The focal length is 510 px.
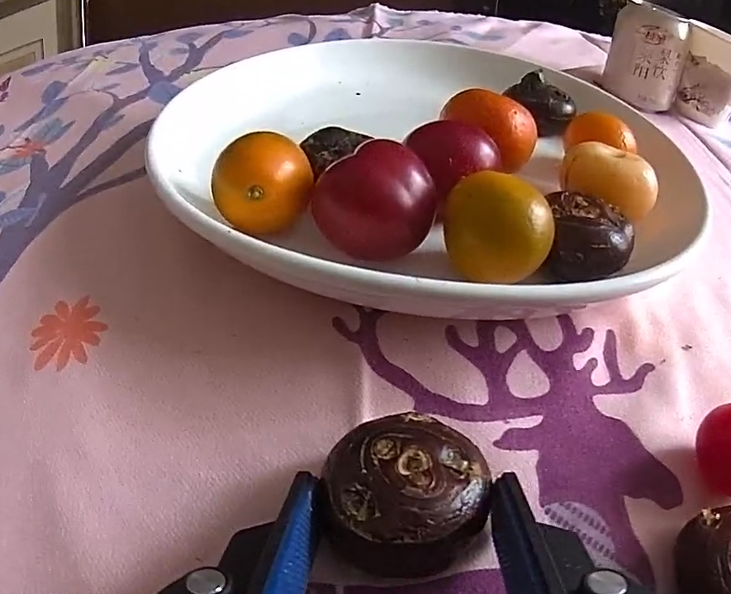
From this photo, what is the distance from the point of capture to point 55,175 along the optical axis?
24.9 centimetres

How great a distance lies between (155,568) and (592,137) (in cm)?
24.3

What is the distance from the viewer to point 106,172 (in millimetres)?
244

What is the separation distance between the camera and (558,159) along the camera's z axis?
0.252 m

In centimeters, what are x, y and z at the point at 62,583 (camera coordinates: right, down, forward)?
(-8.2, 7.1, 10.1)

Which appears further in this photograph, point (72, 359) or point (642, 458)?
point (72, 359)

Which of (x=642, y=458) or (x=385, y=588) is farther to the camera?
(x=642, y=458)

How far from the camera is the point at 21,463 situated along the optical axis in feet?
0.409

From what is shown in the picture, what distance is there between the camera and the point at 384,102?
298 millimetres

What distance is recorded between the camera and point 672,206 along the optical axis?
0.198 meters

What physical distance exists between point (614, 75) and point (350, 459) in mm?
396

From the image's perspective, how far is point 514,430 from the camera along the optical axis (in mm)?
140

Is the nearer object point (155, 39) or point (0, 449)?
point (0, 449)

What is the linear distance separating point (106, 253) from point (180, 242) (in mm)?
34

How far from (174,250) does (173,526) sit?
0.113 m

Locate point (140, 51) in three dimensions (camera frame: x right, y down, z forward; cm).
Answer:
(-20.9, -23.3, 40.1)

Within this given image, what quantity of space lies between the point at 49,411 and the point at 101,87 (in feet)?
1.016

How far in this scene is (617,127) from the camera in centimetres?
21.8

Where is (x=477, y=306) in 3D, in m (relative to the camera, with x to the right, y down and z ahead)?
(0.030, 0.002, 0.135)

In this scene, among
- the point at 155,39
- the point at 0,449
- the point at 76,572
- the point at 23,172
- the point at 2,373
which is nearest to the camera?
the point at 76,572

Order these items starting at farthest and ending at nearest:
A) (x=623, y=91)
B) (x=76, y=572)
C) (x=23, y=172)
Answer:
(x=623, y=91) > (x=23, y=172) > (x=76, y=572)

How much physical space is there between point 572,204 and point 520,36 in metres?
0.381

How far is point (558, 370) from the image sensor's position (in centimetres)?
15.6
